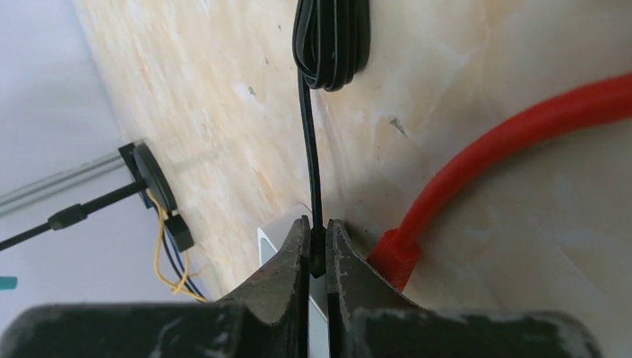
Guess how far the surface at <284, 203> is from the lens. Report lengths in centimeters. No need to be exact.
Roughly 19 cm.

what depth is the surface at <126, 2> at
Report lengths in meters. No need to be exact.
Somewhere near 0.28 m.

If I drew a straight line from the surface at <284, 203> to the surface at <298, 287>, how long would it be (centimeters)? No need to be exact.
~11 cm

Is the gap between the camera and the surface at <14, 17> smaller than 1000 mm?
yes

